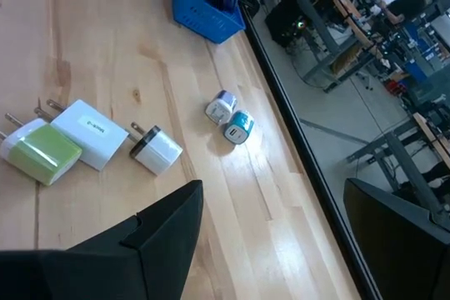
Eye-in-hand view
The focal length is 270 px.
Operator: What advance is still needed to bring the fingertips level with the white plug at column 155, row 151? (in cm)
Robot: around 12.4 centimeters
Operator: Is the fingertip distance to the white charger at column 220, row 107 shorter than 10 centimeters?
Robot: no
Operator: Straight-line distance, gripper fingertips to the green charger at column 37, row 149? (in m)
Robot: around 0.163 meters
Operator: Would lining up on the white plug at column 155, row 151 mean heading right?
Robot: no
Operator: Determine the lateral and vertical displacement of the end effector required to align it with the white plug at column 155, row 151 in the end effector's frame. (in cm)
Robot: left: 9.8 centimeters and down: 3.0 centimeters
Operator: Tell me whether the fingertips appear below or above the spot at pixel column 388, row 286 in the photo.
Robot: above
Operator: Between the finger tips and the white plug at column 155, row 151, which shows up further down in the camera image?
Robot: the finger tips
